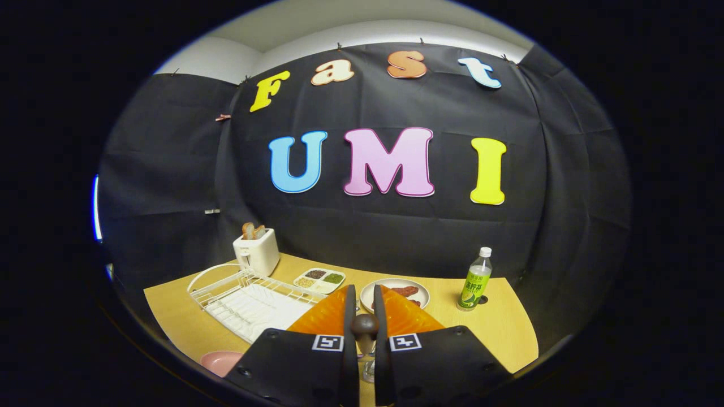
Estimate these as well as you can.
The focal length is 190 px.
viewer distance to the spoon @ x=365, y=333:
3 inches
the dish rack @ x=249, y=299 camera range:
17 inches
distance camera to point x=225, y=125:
33 inches
